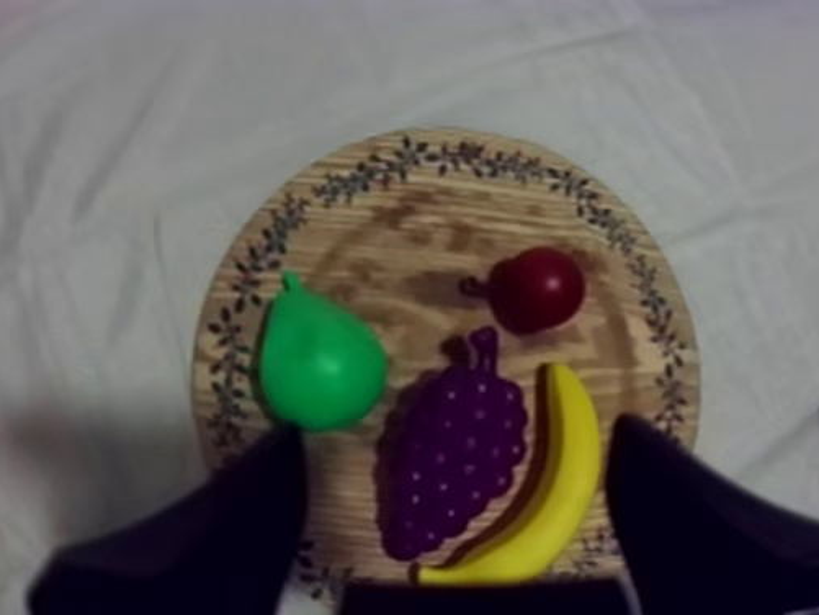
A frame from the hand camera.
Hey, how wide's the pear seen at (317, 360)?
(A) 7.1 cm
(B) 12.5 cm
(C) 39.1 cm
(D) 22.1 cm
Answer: (A) 7.1 cm
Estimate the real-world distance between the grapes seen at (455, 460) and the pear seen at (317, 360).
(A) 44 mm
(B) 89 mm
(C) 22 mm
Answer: (B) 89 mm
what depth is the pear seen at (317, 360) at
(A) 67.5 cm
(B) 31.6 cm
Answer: (B) 31.6 cm
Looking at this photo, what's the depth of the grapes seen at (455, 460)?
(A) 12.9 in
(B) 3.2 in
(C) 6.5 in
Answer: (A) 12.9 in
